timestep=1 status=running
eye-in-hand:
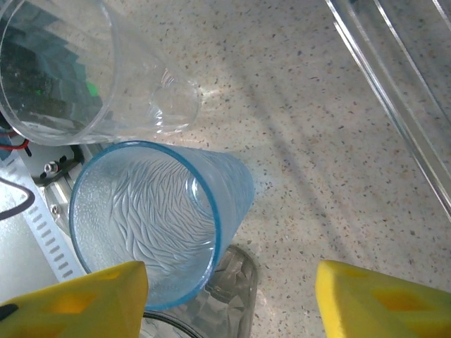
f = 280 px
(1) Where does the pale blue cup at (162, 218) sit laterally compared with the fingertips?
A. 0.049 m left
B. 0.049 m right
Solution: A.
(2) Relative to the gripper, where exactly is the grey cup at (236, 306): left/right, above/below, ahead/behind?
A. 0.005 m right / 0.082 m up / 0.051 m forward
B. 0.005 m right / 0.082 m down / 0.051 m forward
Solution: B.
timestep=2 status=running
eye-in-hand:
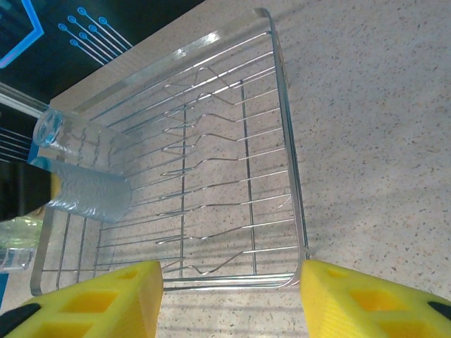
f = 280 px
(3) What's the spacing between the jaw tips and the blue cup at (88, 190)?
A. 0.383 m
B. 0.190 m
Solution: A.
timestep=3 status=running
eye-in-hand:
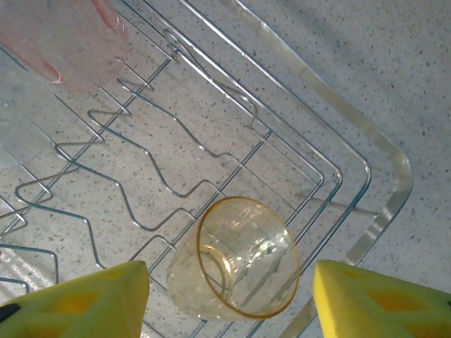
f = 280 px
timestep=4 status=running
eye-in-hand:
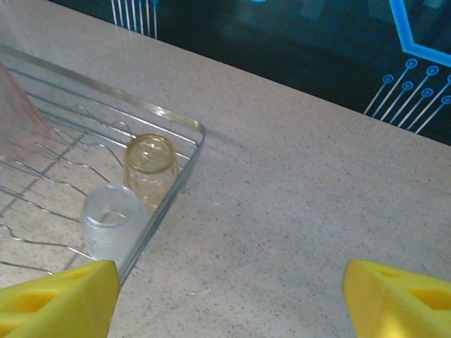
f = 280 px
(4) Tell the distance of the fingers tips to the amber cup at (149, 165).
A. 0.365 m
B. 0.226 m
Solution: B.
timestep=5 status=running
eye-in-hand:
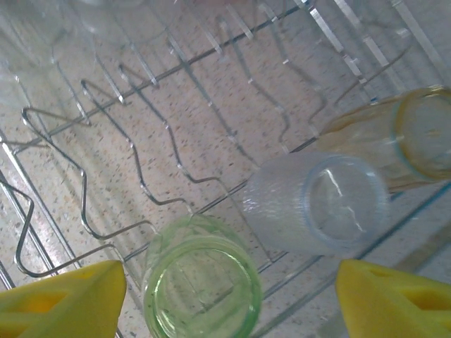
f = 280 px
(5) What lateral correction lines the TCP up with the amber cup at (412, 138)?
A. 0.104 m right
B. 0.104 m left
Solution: A.
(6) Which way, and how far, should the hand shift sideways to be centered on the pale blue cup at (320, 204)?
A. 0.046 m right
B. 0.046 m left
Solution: A.
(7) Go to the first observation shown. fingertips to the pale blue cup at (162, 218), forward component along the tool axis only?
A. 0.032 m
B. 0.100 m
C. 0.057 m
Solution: B.
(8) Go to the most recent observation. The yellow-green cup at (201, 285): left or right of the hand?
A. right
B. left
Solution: B.
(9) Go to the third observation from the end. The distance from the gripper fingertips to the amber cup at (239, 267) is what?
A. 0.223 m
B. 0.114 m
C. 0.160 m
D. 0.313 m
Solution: C.
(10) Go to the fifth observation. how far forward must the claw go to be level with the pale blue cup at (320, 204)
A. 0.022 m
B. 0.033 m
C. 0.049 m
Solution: C.
